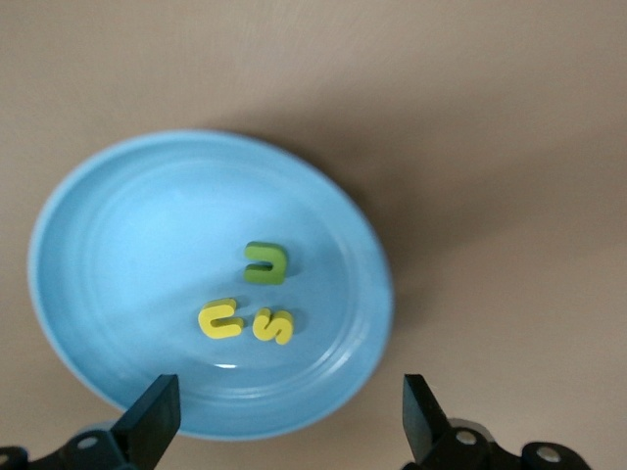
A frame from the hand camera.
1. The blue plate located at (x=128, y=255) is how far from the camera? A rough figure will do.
0.22 meters
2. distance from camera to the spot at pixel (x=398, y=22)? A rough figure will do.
0.18 meters
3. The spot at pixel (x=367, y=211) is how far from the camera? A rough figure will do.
0.21 meters
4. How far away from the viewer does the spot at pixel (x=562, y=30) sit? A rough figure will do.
0.18 meters
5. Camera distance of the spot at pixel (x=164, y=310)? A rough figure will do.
0.23 meters
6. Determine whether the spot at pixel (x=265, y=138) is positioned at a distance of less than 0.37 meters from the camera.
yes
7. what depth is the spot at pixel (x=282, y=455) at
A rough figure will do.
0.29 meters
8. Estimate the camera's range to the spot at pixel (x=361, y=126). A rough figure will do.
0.20 meters
